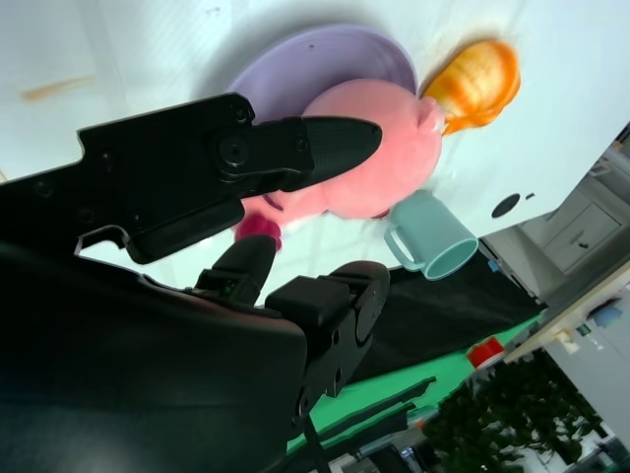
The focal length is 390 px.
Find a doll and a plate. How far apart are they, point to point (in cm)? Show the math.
Doll: pixel (379, 168), depth ≈ 26.8 cm
Plate: pixel (325, 59), depth ≈ 29.4 cm
Difference in the image plane ≈ 9.5 cm
Depth difference = 29.4 - 26.8 = 2.6 cm
Straight-line distance = √(difference in the image plane² + depth difference²) = √(9.5² + 2.6²) = 9.8 cm
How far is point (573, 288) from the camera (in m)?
1.621
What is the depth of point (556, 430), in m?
3.241
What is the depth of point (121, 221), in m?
0.075
